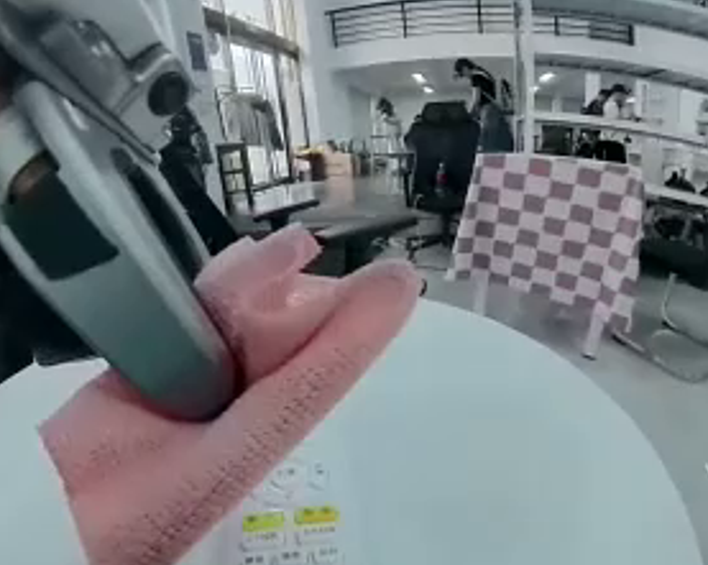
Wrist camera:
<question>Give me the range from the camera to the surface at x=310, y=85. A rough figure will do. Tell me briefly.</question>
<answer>The camera sees the surface at x=310, y=85 at a depth of 225 inches.</answer>
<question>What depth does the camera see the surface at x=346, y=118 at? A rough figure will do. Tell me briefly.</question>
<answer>Seen from the camera, the surface at x=346, y=118 lies at a depth of 224 inches.</answer>
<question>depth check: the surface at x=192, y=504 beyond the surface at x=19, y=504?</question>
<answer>No</answer>
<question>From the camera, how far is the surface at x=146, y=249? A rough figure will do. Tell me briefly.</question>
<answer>Along the camera's viewing axis, the surface at x=146, y=249 is 4 inches out.</answer>
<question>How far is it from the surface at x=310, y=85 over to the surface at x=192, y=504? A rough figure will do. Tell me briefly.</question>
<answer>From the surface at x=310, y=85 to the surface at x=192, y=504 it is 251 inches.</answer>
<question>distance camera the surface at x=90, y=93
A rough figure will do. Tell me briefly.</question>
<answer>The surface at x=90, y=93 appears at a camera distance of 5 inches.</answer>
